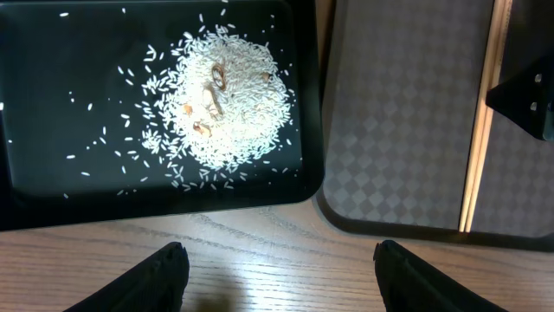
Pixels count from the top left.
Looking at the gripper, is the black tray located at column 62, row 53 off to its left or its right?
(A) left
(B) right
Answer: (A)
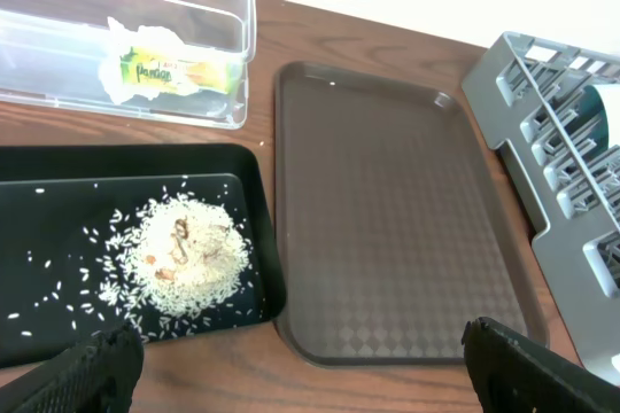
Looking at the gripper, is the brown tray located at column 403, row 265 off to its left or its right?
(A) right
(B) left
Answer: (A)
